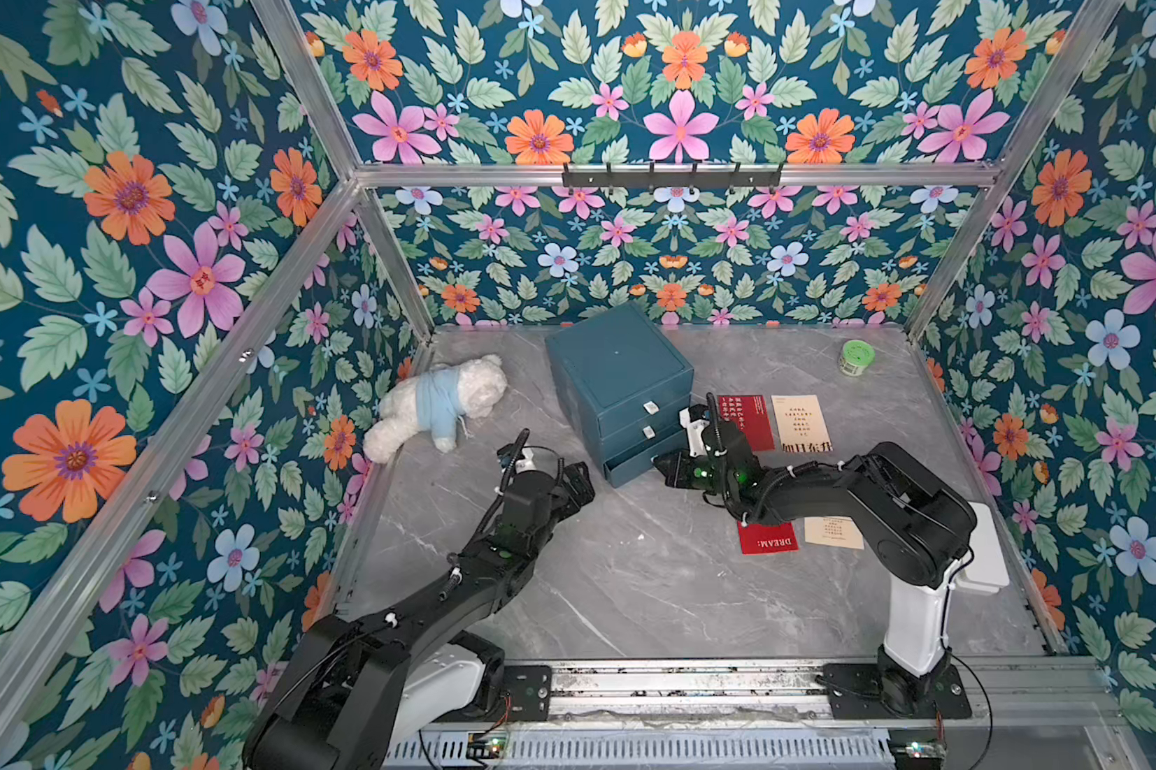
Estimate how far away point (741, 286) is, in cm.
117.5
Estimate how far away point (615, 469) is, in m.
0.901
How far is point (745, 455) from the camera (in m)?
0.769
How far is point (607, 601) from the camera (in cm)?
83.9
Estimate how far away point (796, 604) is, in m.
0.838
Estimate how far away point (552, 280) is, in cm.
115.4
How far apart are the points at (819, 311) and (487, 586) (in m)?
0.963
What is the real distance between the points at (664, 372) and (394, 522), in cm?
56.0
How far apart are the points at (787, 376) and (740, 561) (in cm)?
43.7
